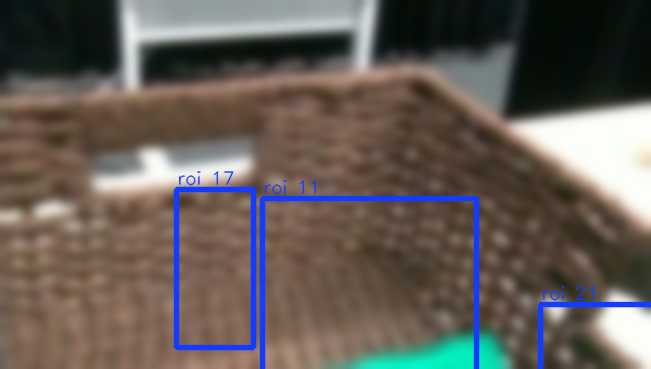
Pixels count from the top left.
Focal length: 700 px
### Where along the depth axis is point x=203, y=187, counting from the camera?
349 millimetres.

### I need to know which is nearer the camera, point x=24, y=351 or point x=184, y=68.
Point x=24, y=351.

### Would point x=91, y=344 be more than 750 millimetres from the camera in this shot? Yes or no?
No.

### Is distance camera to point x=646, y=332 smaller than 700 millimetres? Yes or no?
Yes.

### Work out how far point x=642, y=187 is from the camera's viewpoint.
550 millimetres.

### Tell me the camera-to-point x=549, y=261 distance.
298 millimetres.

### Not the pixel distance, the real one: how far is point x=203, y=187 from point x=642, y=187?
363 millimetres.

